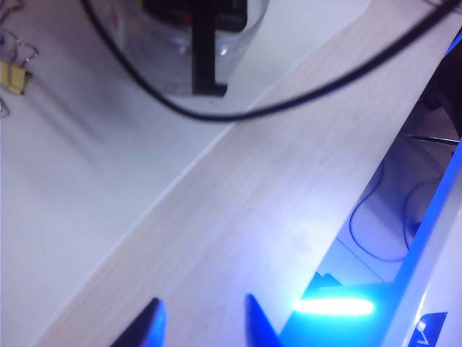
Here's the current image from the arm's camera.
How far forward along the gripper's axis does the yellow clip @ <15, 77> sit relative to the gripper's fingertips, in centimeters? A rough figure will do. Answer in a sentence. The remaining forward travel before the fingers are even with the yellow clip @ <15, 77> is 14 cm.
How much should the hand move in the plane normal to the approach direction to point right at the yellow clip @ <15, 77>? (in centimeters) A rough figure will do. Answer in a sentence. In the gripper's frame, pointing the fingers straight at the yellow clip @ <15, 77> calls for a shift of 13 cm to the left and 3 cm up.
